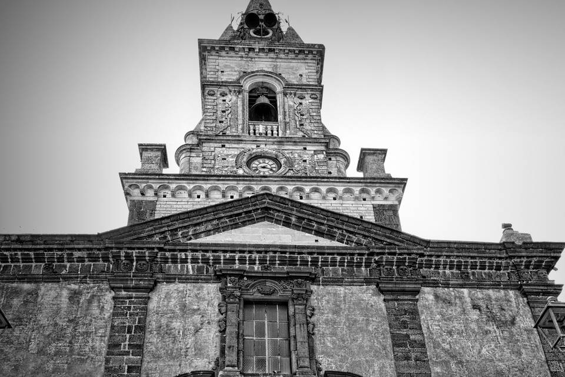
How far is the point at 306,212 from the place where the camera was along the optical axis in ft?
61.8

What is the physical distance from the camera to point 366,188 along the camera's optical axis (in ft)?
78.4

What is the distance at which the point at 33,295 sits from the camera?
16.6 meters

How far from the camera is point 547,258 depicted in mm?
18469

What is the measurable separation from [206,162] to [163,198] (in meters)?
2.76

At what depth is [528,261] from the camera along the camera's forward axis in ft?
60.3

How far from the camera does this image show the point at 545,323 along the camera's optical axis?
49.1ft

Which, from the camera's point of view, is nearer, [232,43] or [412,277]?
[412,277]

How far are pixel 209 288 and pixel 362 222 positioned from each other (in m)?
4.72

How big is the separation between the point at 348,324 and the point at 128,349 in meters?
5.41

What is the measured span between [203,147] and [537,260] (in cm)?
1309

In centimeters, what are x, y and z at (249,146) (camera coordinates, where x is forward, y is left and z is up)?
(2600, 129, 163)

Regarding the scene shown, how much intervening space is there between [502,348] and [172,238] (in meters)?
9.04

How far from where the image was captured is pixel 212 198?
917 inches

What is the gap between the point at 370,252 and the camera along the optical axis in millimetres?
18078

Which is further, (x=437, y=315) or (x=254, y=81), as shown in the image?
(x=254, y=81)

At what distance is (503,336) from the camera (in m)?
16.8

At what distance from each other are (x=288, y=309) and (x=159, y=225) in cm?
429

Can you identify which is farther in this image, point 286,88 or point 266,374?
point 286,88

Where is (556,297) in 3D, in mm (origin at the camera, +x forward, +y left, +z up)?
(17750, -7361, -2933)

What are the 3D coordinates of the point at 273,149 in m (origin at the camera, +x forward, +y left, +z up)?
(25.95, 0.36, 1.51)
